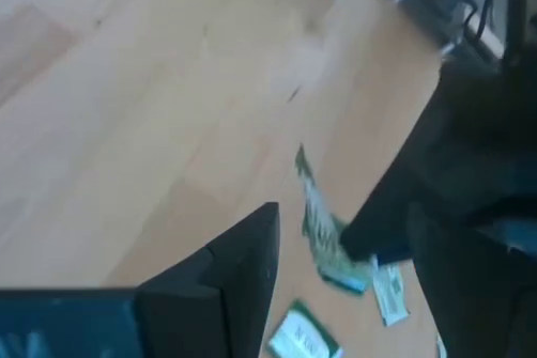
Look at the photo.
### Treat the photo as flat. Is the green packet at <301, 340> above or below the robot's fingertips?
below

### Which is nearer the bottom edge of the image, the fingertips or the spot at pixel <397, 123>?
the fingertips

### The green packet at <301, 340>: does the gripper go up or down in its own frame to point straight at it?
down

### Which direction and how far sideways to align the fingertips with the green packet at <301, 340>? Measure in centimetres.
left by 1.2 cm

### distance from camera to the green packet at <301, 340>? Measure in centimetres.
around 22.9 cm

